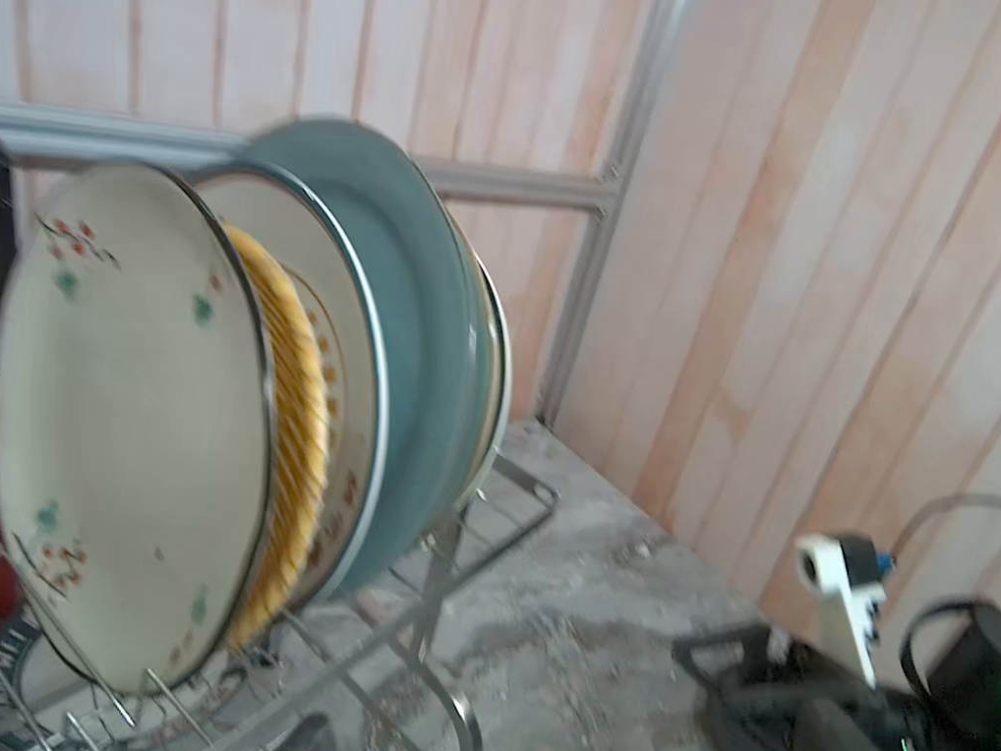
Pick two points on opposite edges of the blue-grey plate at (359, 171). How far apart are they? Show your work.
Physical size: about 18.4 cm
Edge pixels: (344, 120), (417, 538)
Apparent size = sqrt((417 - 344)^2 + (538 - 120)^2) = 424 px
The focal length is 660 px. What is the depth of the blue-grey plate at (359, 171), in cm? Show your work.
Distance from the camera = focal length * physical size / apparent size = 660 * 18.4 / 424 = 28.6 cm
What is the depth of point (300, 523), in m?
0.253
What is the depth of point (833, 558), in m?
0.446
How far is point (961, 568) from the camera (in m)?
0.775
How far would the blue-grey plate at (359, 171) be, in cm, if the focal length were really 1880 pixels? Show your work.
Distance from the camera = focal length * physical size / apparent size = 1880 * 18.4 / 424 = 81.6 cm
